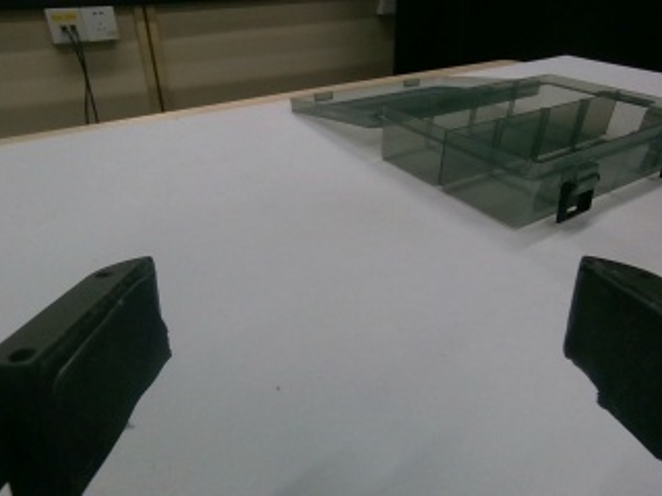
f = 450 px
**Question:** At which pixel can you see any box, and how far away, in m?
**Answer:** (538, 133), 0.330 meters

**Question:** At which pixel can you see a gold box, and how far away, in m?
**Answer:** Not in view

